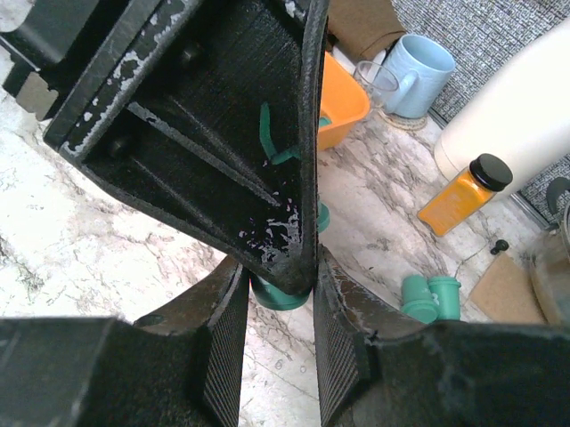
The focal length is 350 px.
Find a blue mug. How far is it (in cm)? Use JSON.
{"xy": [412, 51], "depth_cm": 53.0}
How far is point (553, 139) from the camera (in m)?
0.399
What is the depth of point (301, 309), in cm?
33.5
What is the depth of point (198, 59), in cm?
8.3
